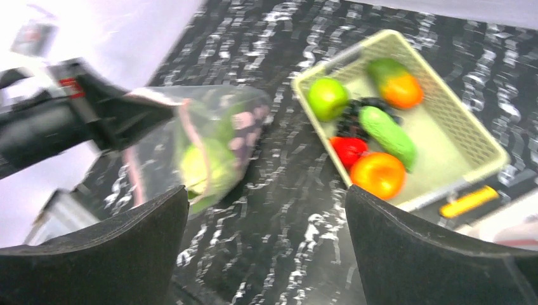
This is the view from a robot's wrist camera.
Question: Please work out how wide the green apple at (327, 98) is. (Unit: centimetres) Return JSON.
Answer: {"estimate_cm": 7}

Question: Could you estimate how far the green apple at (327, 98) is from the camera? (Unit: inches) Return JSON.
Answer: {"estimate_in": 19}

